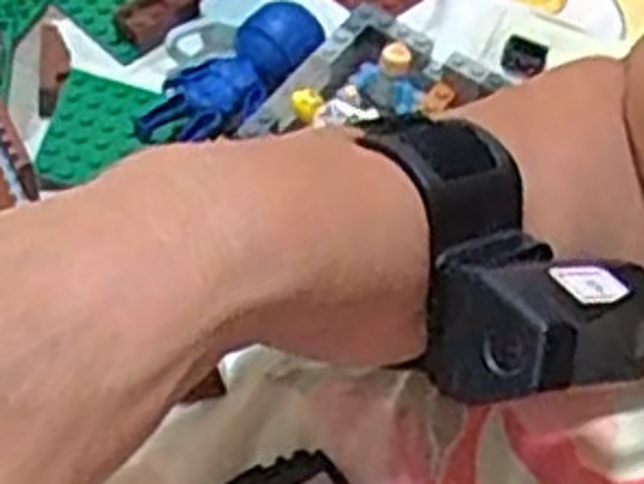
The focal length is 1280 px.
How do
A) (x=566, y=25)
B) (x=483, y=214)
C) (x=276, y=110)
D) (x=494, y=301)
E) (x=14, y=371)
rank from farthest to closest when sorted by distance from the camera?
1. (x=566, y=25)
2. (x=276, y=110)
3. (x=483, y=214)
4. (x=494, y=301)
5. (x=14, y=371)

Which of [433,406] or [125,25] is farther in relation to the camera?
[125,25]

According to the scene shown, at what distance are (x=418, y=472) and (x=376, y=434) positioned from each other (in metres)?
0.017

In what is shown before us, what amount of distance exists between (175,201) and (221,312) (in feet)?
0.095

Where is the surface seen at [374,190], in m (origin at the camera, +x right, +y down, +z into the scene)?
(0.013, -0.013, 0.321)

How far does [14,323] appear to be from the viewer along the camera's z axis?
0.248 meters

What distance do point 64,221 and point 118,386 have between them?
42 millimetres

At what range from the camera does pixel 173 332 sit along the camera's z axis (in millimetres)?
264

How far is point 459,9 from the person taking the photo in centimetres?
50.7

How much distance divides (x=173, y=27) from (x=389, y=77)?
9.0 centimetres

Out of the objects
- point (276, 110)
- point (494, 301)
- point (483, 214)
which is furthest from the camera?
point (276, 110)

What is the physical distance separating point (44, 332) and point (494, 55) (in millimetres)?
280

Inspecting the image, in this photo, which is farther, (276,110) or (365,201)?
(276,110)

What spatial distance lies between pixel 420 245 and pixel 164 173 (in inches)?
2.71

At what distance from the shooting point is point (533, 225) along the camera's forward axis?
34.9 centimetres

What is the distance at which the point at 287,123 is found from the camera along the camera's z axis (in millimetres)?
448

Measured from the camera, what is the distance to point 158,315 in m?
0.263

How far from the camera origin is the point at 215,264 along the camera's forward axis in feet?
0.902

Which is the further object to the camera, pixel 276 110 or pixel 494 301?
pixel 276 110

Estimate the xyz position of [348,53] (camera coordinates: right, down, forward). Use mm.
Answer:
(9, -69, 467)

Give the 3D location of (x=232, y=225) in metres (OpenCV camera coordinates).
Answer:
(-0.020, -0.004, 0.283)

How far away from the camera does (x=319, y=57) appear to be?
45.9 centimetres

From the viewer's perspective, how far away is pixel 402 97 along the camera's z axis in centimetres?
44.8
